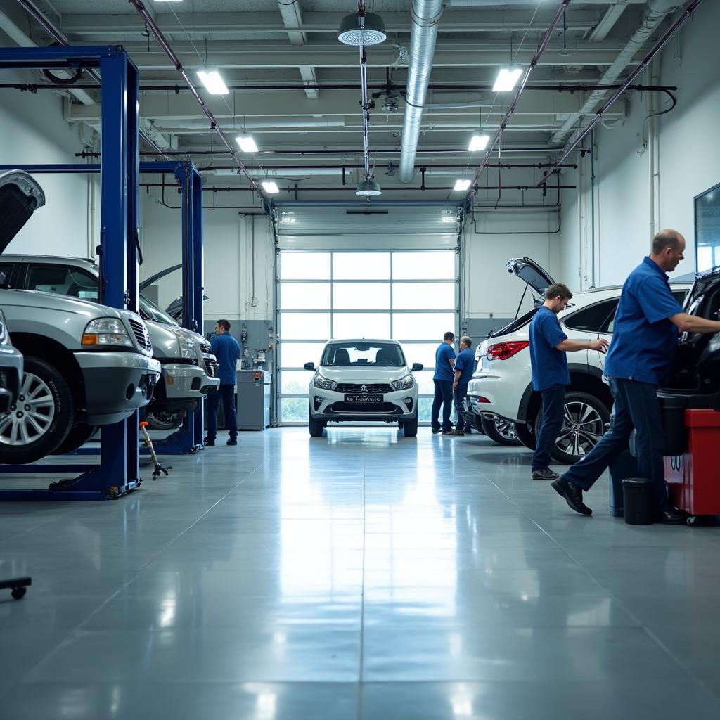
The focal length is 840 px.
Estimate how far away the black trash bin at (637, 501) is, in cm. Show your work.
Endpoints: (636, 477), (638, 525)
Real size ~ 29.1 cm
Size in the image = sqrt((638 - 636)**2 + (525 - 477)**2) = 48 px
Depth = focal length * real size / size in the image = 840 * 29.1 / 48 = 509.2 cm
